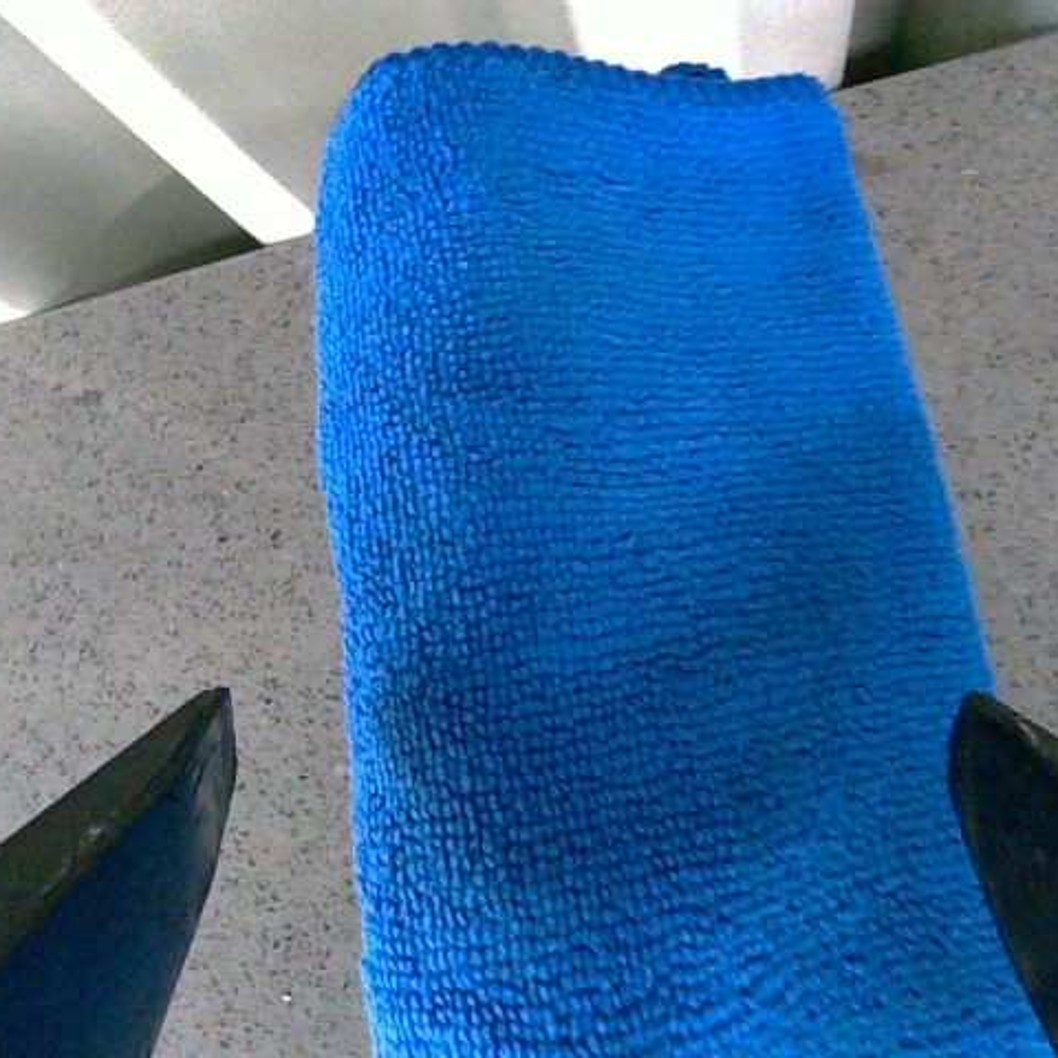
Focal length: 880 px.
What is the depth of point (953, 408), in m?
0.257
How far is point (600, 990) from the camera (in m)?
0.100
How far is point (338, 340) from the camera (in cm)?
13.2
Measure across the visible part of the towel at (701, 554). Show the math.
True size: about 9.6 cm
Edge pixels: (341, 584), (958, 533)
Size in pixels = sqrt((958 - 341)^2 + (584 - 533)^2) = 619 px
